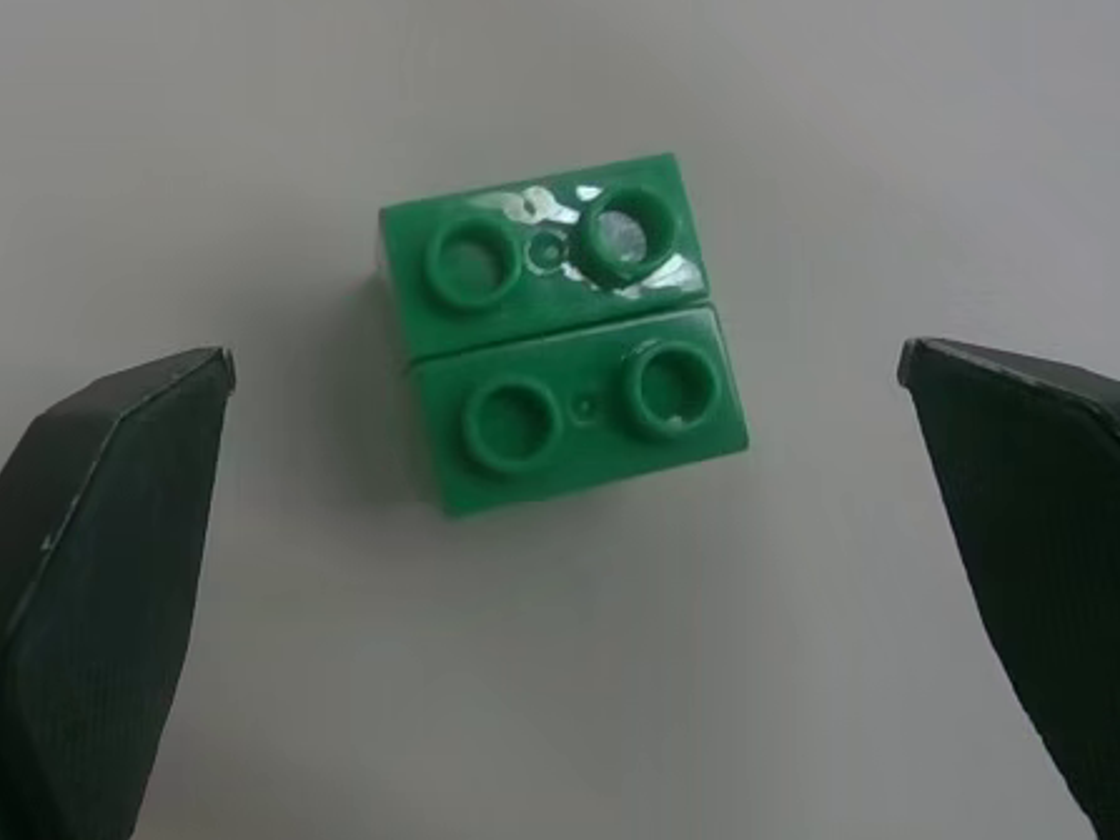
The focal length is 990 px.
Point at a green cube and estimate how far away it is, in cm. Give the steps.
Pixel: (570, 412)
Opposite edges: (433, 439), (729, 376)
Size in pixels = sqrt((729 - 433)**2 + (439 - 376)**2) = 303 px
Physical size ~ 3.4 cm
Distance = focal length * physical size / size in pixels = 990 * 3.4 / 303 = 11.1 cm
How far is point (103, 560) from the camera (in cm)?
6.7
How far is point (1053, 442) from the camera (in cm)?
7.6
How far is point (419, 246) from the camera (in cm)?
11.2
